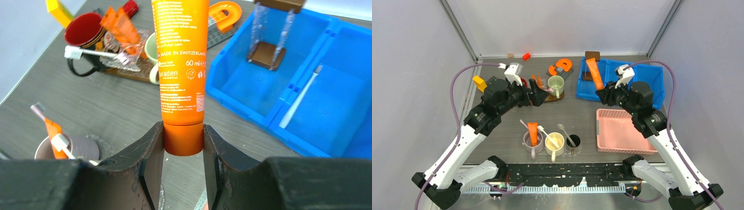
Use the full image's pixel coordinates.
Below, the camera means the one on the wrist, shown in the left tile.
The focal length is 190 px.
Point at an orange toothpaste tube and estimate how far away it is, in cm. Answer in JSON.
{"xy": [180, 57], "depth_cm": 11.6}
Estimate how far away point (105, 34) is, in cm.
45.3
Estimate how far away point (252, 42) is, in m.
0.409
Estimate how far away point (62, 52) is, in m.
0.640
